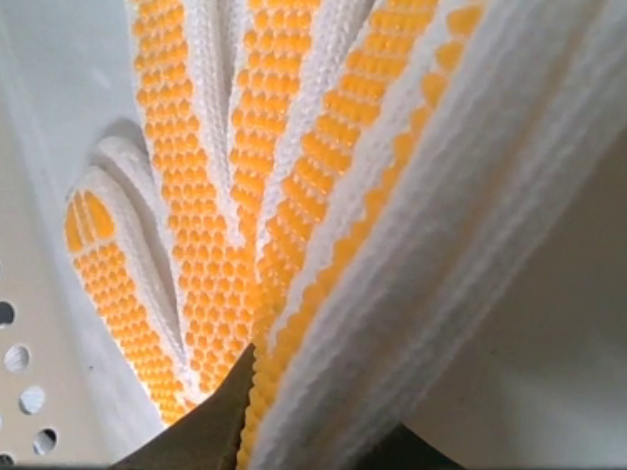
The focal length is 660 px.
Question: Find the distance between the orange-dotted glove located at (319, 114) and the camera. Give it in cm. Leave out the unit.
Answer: 11

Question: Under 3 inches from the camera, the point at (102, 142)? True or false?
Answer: False.

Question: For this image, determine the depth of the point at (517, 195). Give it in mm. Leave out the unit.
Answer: 80

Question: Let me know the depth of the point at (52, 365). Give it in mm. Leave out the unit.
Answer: 202

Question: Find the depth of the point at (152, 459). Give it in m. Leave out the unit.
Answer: 0.08

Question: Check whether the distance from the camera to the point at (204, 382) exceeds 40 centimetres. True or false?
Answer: False.

